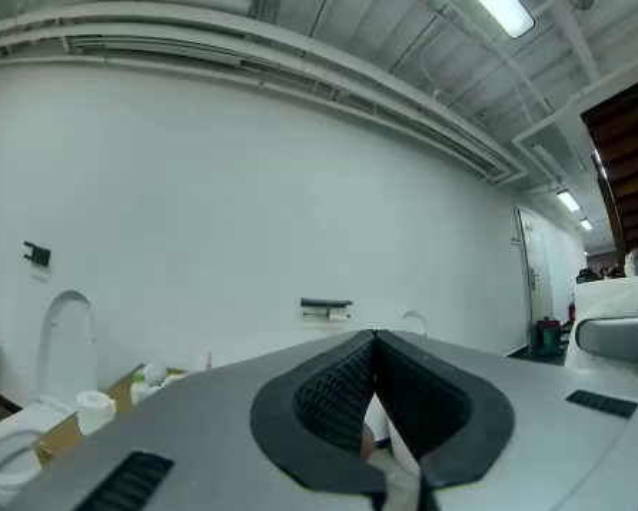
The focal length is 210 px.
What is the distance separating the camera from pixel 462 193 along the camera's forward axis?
206.0 centimetres

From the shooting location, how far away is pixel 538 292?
228.9cm

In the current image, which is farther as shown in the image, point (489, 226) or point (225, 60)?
point (489, 226)

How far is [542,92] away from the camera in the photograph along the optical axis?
3.443ft

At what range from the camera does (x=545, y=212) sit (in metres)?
2.83

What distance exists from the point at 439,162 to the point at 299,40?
6.075 ft

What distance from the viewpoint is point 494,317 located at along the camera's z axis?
6.298ft

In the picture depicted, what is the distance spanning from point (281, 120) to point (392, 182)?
1.08 meters

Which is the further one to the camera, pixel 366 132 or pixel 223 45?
pixel 366 132

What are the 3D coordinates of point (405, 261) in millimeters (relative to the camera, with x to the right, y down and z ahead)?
(698, 58, 1669)

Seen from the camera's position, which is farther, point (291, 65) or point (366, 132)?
point (366, 132)

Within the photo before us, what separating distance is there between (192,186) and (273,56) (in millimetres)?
1044

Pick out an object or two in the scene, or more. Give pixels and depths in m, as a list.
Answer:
- holder [326, 309]: 1.421 m

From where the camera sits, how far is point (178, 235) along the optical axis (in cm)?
124.3

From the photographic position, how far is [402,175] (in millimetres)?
1808

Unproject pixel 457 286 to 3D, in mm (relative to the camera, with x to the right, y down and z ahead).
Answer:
(1298, 340, 1801)

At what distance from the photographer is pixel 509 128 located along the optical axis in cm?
164.2

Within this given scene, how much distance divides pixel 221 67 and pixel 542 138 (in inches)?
145.01
